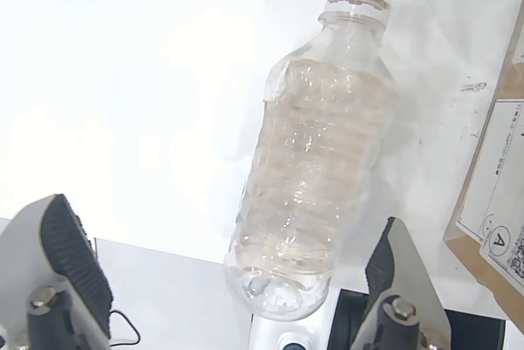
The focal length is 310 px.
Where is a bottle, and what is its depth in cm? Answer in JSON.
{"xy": [332, 95], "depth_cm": 13.8}
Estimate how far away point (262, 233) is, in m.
0.168
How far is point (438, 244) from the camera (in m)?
0.207
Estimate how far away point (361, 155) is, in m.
0.151
